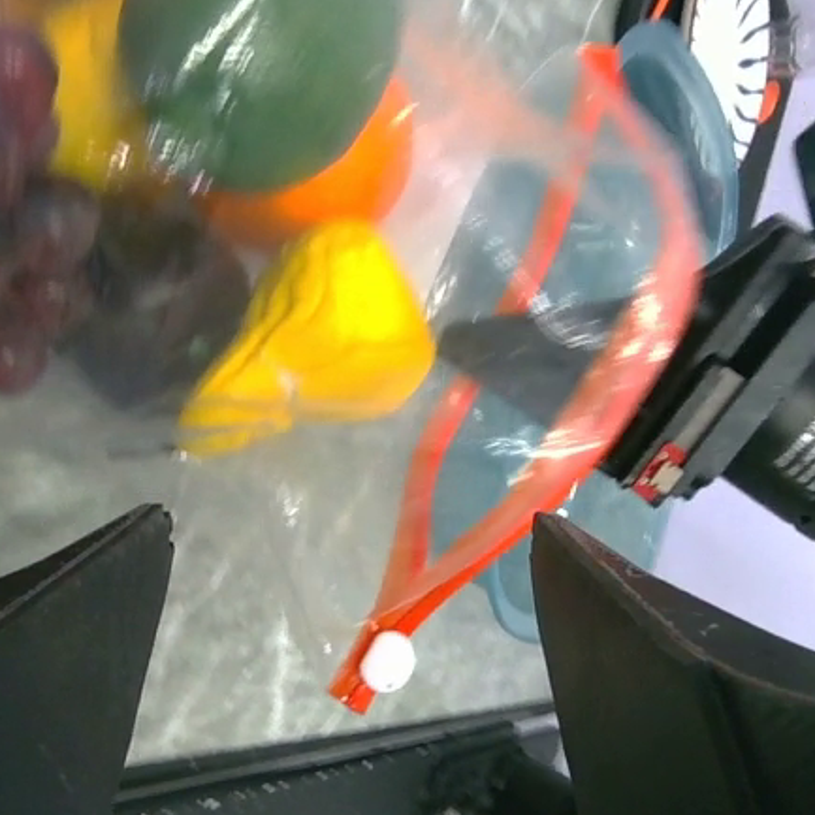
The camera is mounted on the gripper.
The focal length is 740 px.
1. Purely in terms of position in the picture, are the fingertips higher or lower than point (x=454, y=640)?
Higher.
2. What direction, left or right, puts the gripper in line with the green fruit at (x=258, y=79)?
Left.
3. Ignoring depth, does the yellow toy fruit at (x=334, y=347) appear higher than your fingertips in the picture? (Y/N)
Y.
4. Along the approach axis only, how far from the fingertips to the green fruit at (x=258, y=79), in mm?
95mm.
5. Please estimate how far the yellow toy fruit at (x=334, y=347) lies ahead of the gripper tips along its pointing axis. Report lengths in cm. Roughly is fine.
8cm.
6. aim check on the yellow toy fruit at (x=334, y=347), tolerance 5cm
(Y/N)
Y.
